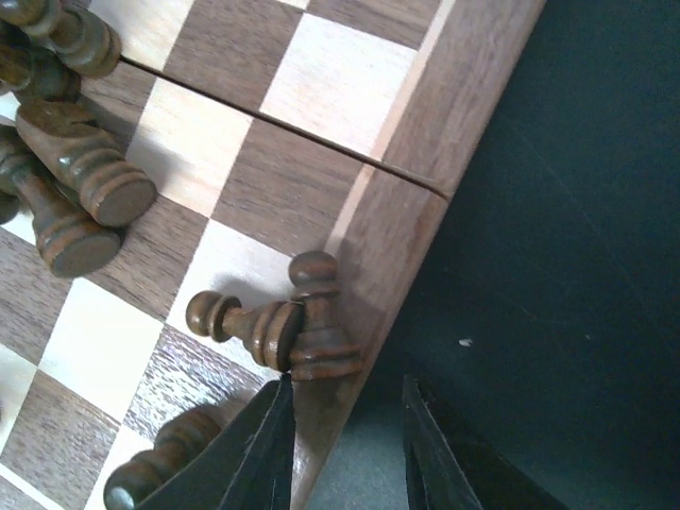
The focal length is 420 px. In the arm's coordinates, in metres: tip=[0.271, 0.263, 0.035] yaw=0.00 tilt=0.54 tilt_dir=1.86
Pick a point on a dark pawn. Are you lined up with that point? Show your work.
Dark pawn: pixel (324, 353)
Spot straight below the gripper: (349, 398)
Offset right in the picture ≈ -0.004 m
Offset up in the picture ≈ 0.013 m
Picture right, in the arm's axes = (cos(yaw), sin(yaw)) = (cos(0.00), sin(0.00)) = (1.000, 0.000)
Picture up, in the arm's axes = (-sin(yaw), cos(yaw)) = (0.000, 1.000)
Move = offset right × picture right + offset up × picture up = -0.004 × (1.000, 0.000) + 0.013 × (0.000, 1.000) = (-0.004, 0.013) m
Target = tip + move = (0.271, 0.263) + (-0.004, 0.013) = (0.267, 0.276) m
Length of the move = √((-0.004)² + 0.013²) = 0.014 m
Lined up (within 0.02 m)? 0.014 < 0.02, so yes
